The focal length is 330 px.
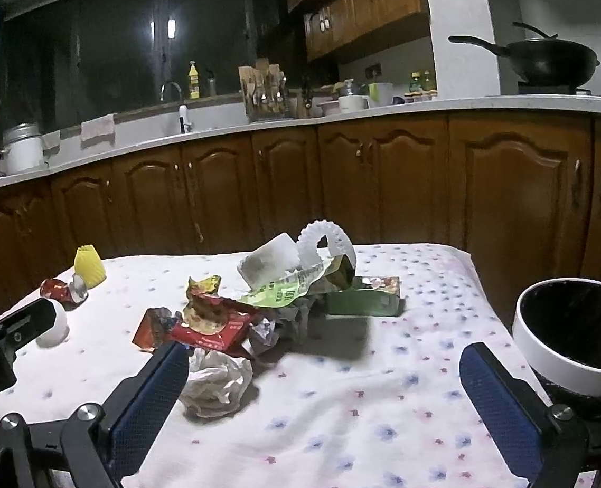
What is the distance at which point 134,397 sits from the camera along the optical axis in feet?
0.25

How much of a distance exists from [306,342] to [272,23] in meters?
2.51

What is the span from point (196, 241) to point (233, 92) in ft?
3.74

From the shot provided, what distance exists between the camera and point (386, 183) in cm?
123.2

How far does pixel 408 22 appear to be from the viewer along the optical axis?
4.083ft

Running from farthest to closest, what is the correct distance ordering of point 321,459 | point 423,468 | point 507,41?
point 507,41 → point 321,459 → point 423,468

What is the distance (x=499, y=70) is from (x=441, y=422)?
1.19 meters

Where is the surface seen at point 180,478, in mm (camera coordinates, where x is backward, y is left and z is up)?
(-184, 93, -174)

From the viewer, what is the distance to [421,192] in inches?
41.55

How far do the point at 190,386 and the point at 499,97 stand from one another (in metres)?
0.86

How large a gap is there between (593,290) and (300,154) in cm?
153.2

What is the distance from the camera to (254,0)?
6.517 ft

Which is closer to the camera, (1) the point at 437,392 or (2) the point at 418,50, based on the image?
(1) the point at 437,392

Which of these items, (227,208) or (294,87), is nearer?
(227,208)

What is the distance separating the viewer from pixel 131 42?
69.48 inches

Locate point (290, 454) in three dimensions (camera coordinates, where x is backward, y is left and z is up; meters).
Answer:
(-0.206, 0.010, -0.157)

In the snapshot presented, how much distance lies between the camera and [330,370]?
0.30 meters

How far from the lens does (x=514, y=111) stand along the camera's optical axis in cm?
62.9

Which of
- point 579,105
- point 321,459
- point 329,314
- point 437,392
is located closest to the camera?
point 321,459

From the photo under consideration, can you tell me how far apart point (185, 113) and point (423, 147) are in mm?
1428

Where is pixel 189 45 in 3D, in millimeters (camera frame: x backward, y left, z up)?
(-1916, 817, 1414)

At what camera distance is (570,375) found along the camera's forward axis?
19.4cm
